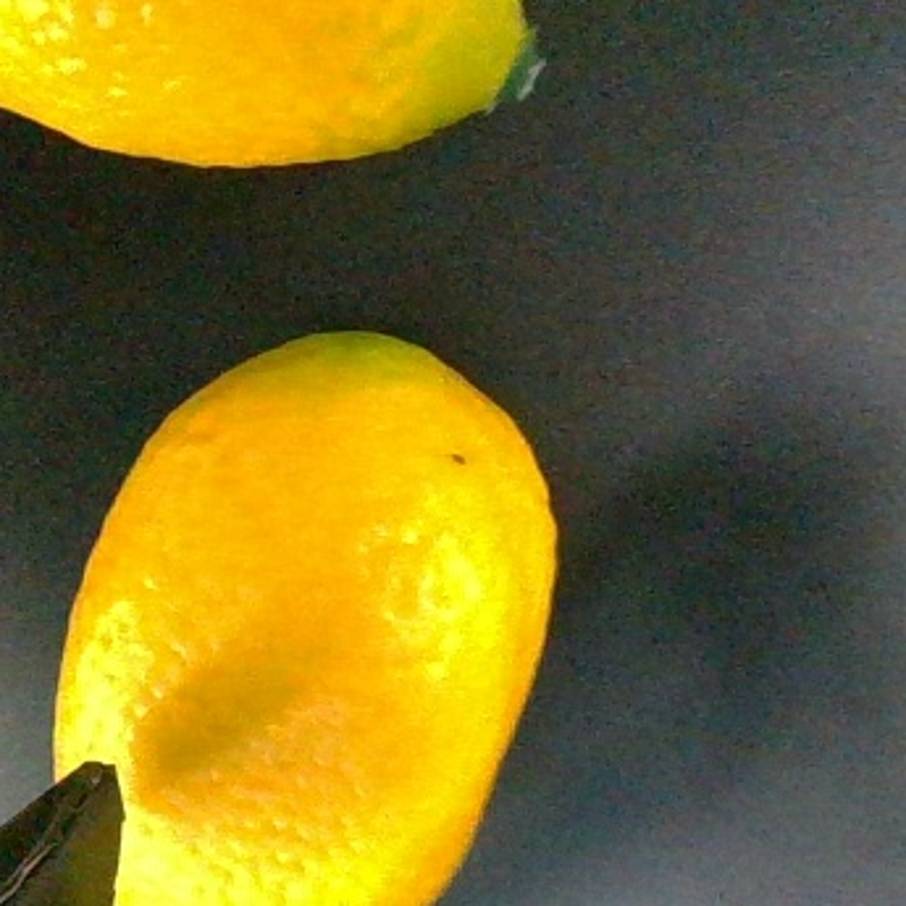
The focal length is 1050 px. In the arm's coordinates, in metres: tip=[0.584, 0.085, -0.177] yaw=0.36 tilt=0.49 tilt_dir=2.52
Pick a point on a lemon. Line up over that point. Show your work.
Lemon: at (311, 652)
Spot straight below the gripper: (614, 682)
Gap right in the picture ≈ -0.025 m
Gap up in the picture ≈ 0.014 m
Picture right, in the arm's axes = (cos(yaw), sin(yaw)) = (cos(0.36), sin(0.36)) = (0.936, 0.352)
Picture up, in the arm's axes = (-sin(yaw), cos(yaw)) = (-0.352, 0.936)
Move = gap right * picture right + gap up * picture up = -0.025 * (0.936, 0.352) + 0.014 * (-0.352, 0.936) = (-0.028, 0.004) m
Goal = tip + move = (0.584, 0.085) + (-0.028, 0.004) = (0.556, 0.089) m
Distance to move = sqrt((-0.028)^2 + 0.004^2) = 0.028 m
Lined up already (within 0.02 m)? 0.028 >= 0.02, so no
